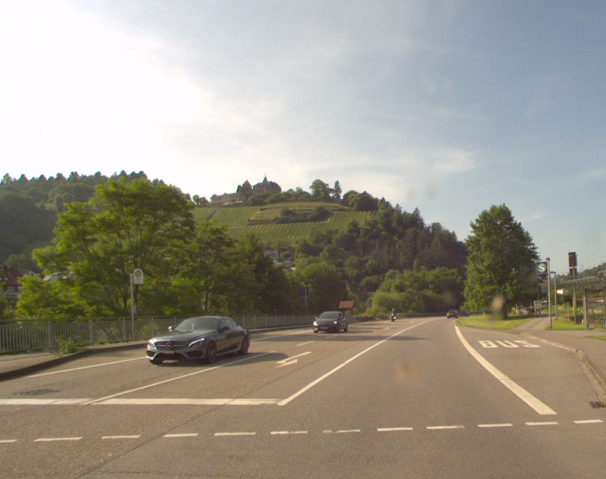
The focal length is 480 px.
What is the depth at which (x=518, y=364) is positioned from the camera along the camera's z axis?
12184 mm

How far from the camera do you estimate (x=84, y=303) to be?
29.5 meters

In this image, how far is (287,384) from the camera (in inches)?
402

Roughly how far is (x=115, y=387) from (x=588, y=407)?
9.31 m

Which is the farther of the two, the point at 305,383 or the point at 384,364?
the point at 384,364

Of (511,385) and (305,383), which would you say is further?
(305,383)

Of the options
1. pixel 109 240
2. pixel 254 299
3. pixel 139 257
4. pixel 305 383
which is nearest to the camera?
pixel 305 383

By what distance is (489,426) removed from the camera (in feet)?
18.6

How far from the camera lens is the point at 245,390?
31.9 feet

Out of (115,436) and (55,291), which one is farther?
(55,291)

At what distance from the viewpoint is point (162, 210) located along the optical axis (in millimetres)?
31706

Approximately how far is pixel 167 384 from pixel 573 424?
8.38 m

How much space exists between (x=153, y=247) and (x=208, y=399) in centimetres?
2648

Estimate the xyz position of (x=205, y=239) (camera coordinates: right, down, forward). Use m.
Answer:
(-8.12, 0.23, 45.86)

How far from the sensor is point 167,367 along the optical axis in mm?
14570

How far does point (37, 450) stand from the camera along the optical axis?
589 centimetres

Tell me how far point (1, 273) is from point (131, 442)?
2068 cm

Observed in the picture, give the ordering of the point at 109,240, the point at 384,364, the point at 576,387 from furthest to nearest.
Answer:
the point at 109,240
the point at 384,364
the point at 576,387

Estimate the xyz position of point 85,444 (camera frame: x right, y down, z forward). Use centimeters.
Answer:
(-247, 239, 599)

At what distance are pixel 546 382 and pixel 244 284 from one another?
38.5 meters

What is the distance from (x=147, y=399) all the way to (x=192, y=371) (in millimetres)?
4304

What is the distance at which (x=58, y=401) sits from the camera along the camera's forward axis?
9280 mm

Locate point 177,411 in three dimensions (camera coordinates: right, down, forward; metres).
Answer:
(-1.89, 2.68, 7.79)
